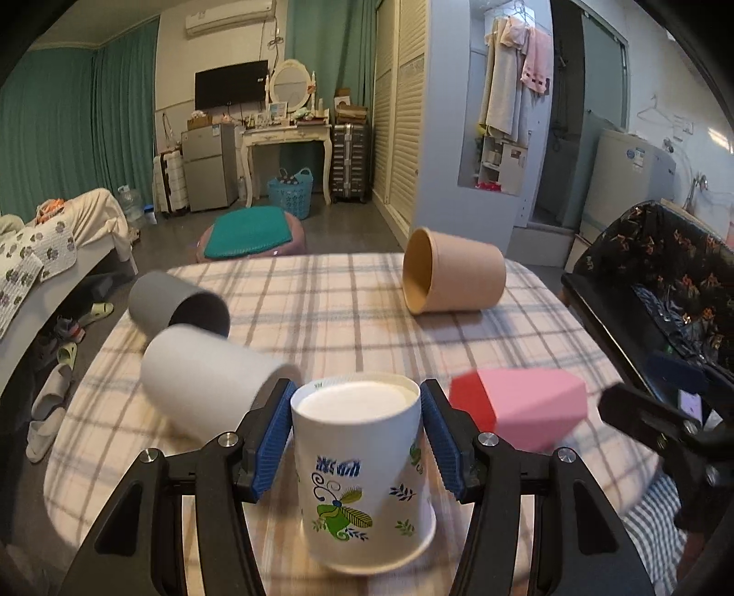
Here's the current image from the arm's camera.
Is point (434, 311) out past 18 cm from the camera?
Yep.
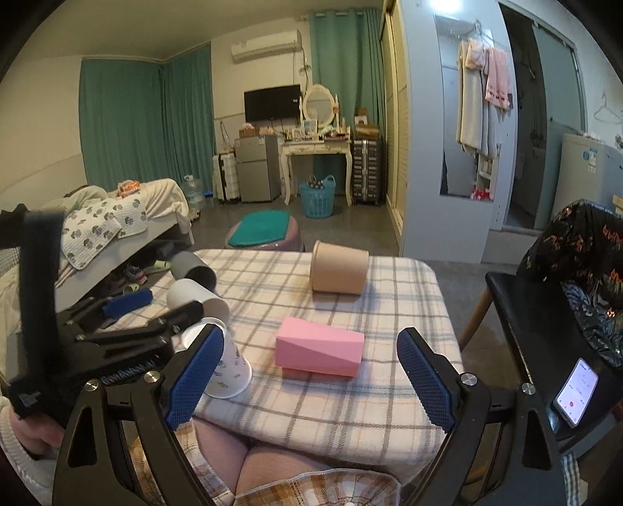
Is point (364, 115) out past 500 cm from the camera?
Nope.
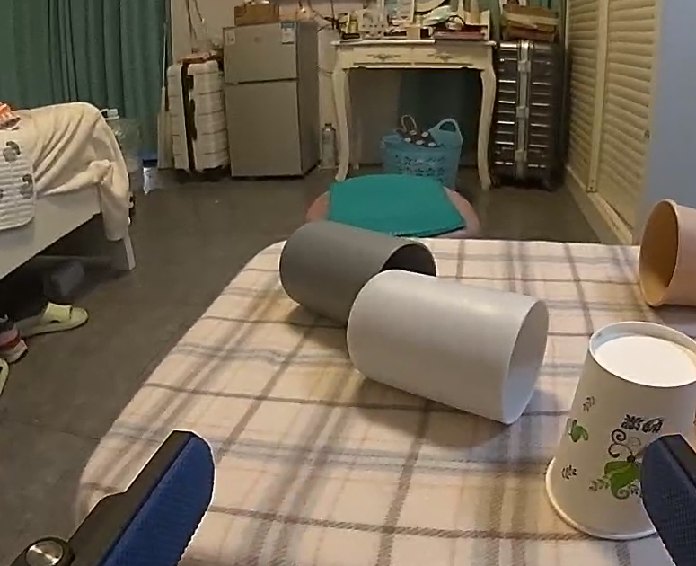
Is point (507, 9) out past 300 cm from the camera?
Nope.
